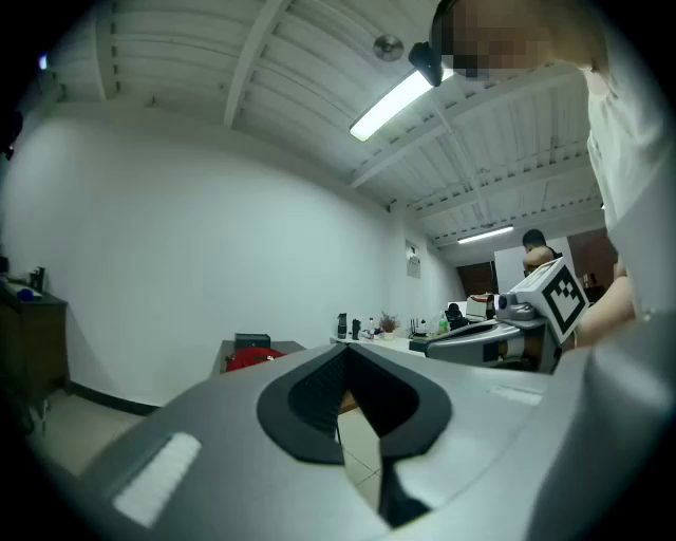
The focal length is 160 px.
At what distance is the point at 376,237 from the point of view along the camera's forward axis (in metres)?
2.249

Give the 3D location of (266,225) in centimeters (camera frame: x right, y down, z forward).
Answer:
(-65.2, -38.2, 130.0)

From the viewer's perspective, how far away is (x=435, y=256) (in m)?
3.669

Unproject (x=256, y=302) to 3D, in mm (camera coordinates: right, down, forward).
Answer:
(-675, 269, 1166)

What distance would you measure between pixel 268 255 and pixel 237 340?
71.4cm

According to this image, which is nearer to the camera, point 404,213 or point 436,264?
point 404,213

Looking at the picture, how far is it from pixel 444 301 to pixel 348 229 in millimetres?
3331

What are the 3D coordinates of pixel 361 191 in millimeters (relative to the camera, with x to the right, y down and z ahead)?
(306, -1143, 2206)

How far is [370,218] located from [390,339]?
1630 millimetres

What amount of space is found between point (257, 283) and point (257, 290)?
0.051 metres

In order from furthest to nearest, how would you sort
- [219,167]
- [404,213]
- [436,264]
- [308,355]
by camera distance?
[436,264] > [404,213] > [219,167] > [308,355]

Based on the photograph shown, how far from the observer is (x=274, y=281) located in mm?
1282

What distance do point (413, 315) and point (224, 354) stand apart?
7.392 feet

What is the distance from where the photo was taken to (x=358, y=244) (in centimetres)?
198.9

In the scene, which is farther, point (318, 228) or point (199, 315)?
point (318, 228)

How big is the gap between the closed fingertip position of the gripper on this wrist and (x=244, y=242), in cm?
134.4

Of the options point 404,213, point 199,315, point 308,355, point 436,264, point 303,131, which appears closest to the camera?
point 308,355

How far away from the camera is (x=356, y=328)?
1440 mm

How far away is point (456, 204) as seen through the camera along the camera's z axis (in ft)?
7.268

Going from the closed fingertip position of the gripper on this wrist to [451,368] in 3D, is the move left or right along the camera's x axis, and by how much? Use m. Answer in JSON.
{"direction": "right", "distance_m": 0.041}

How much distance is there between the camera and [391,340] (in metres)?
1.400

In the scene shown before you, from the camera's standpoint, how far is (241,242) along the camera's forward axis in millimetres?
1149

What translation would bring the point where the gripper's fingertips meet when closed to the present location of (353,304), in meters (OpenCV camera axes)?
(0.133, 0.358, 1.685)

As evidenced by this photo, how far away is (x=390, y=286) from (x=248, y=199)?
203.3cm

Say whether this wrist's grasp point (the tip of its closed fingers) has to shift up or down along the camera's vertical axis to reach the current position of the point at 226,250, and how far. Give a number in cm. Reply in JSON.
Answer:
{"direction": "up", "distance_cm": 19.3}

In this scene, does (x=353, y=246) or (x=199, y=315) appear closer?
(x=199, y=315)

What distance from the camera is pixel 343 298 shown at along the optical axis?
5.652ft
